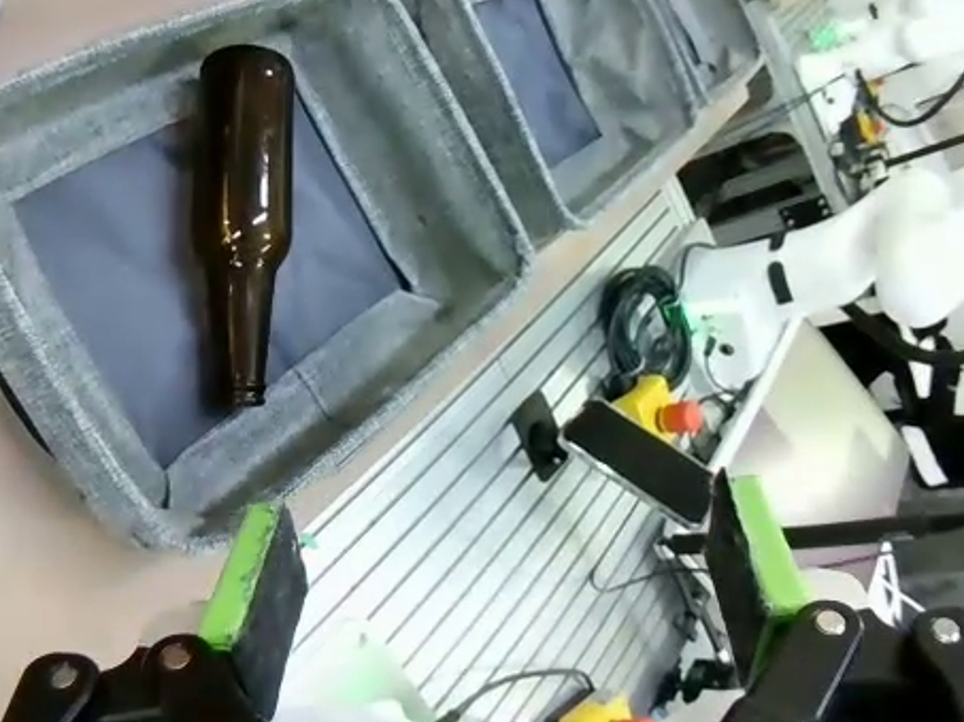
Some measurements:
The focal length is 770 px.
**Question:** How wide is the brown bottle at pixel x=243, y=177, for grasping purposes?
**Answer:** 0.052 m

